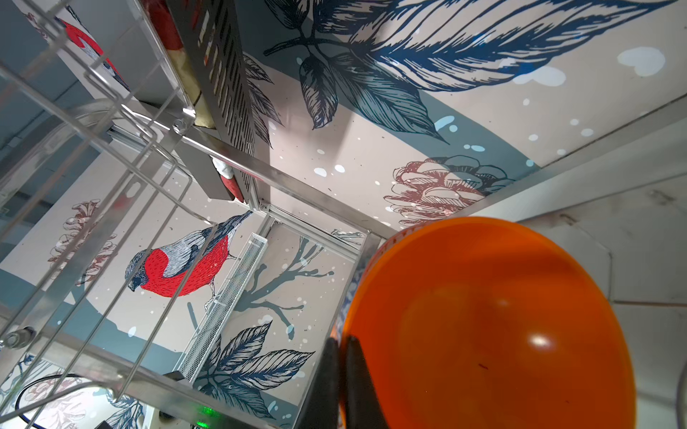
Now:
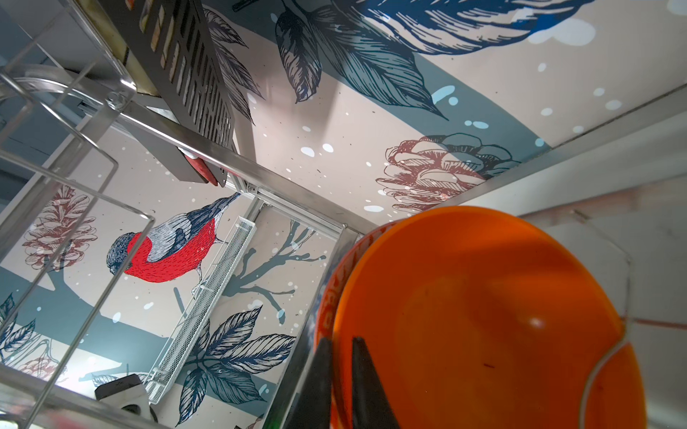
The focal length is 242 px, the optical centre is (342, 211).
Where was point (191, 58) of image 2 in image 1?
[234, 96]
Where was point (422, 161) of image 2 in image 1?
[427, 180]
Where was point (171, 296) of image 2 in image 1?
[185, 311]
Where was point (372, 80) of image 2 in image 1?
[382, 111]
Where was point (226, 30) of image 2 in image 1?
[255, 69]
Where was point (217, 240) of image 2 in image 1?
[230, 256]
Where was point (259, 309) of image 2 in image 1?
[269, 324]
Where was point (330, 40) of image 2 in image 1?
[347, 79]
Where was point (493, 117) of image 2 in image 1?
[488, 141]
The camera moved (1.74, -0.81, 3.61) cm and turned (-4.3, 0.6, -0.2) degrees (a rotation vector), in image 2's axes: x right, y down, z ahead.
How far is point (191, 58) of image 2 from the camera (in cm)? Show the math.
Match in image 1: (234, 96)
Lens distortion: small, but non-square pixels can throw off triangulation
Depth ≈ 22.9 cm
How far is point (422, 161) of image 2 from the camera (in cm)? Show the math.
Match in image 1: (427, 180)
Lens distortion: small
Without the rotation = (427, 180) rotated by (4.3, -0.6, 0.2) degrees = (425, 162)
Parallax in x = 425 − 422 = 3 px, too small to triangulate
Depth ≈ 36.8 cm
